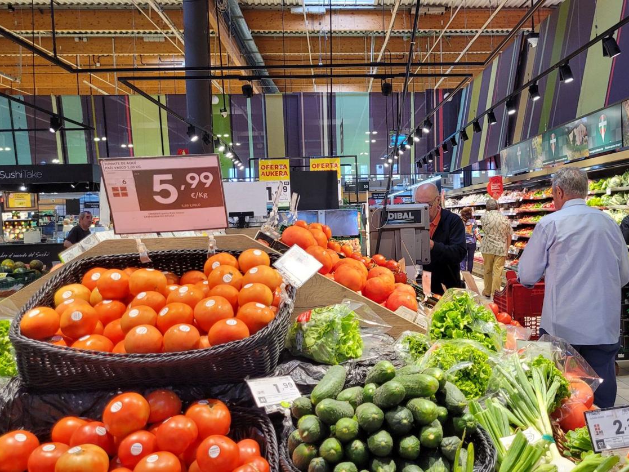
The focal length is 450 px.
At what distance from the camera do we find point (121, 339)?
1.54m

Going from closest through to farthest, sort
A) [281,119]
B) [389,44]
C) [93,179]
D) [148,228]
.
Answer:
[148,228] < [93,179] < [389,44] < [281,119]

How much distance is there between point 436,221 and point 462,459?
3.33 m

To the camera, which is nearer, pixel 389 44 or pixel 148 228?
pixel 148 228

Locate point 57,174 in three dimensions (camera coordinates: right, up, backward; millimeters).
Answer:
(-5376, 1291, -9443)

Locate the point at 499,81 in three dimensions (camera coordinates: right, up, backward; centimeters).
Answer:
(486, 405, -1169)

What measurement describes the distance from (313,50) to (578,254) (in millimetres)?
11584

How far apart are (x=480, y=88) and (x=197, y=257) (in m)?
13.2

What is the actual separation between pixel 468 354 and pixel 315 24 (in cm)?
1059

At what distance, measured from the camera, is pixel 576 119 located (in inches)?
303

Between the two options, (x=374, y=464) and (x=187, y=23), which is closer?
(x=374, y=464)

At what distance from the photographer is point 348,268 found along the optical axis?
223cm

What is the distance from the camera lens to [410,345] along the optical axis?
5.90 feet

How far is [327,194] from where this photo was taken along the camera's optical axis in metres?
9.01

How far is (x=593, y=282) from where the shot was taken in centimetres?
273

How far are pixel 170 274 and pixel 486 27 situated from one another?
11498 mm

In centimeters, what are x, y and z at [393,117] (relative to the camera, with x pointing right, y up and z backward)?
(278, 414, -1558)

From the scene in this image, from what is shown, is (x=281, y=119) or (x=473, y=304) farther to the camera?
(x=281, y=119)

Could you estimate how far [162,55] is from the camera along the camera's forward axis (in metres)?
12.7

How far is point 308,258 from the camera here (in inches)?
70.8

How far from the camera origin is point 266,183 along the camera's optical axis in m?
7.58

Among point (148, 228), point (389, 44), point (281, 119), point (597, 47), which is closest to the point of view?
point (148, 228)

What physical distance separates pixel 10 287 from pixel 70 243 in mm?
3064
